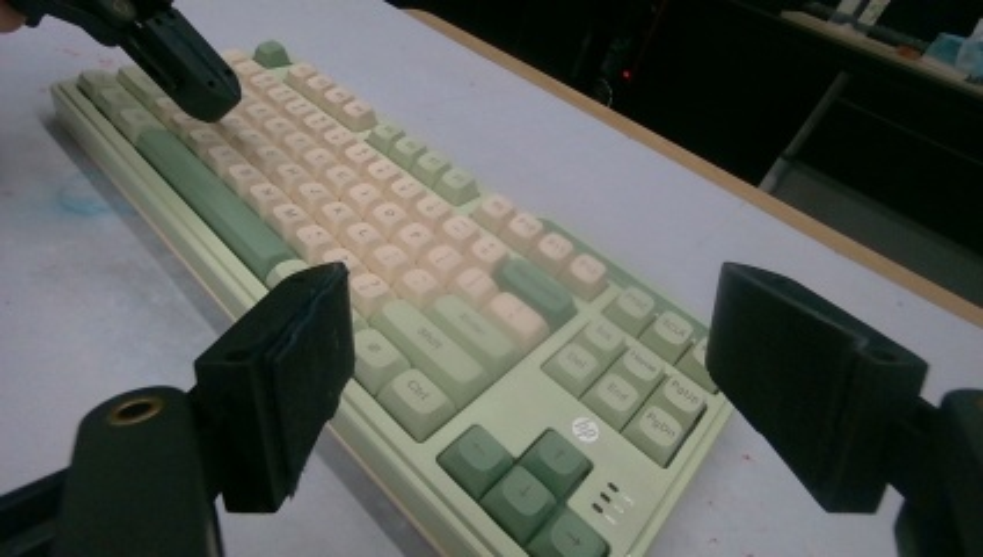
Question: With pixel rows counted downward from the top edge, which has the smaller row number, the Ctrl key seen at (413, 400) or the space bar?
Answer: the space bar

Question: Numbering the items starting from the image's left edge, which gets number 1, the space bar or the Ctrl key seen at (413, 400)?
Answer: the space bar

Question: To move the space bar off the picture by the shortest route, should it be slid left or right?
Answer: left

